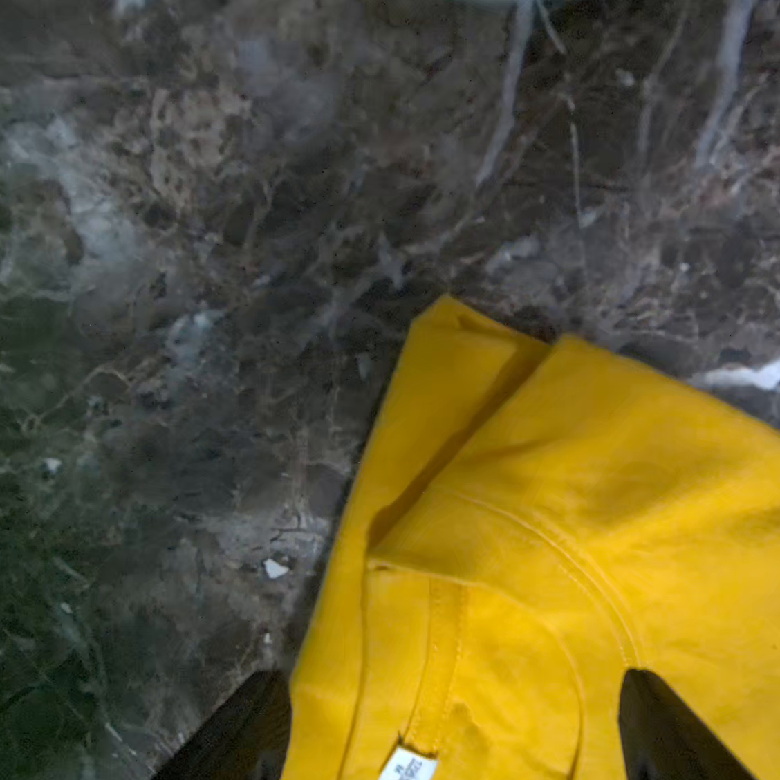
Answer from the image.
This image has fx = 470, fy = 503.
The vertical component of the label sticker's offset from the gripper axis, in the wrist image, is 6.1 cm down.
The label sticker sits 13.9 cm from the camera.
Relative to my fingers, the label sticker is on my left.
